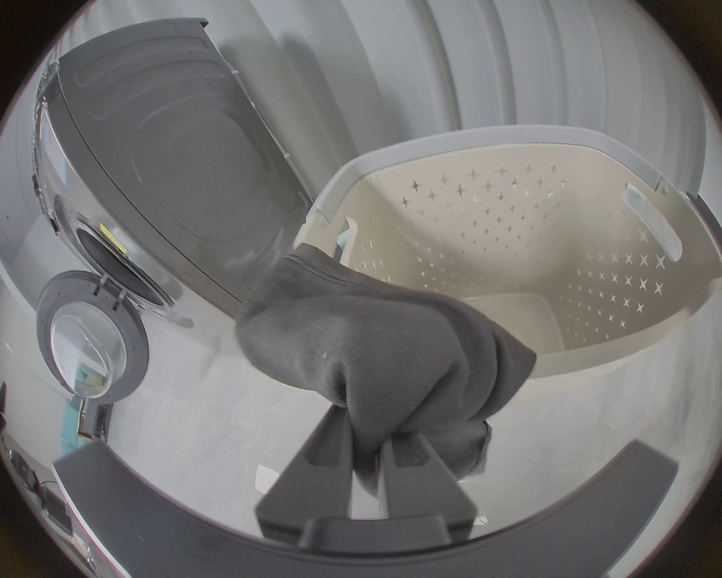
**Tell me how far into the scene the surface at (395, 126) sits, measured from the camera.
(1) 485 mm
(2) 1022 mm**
1

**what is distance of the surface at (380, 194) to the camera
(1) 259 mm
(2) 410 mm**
1

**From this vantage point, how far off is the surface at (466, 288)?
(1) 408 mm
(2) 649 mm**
1

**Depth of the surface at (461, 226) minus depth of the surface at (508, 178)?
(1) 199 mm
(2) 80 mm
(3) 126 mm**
2

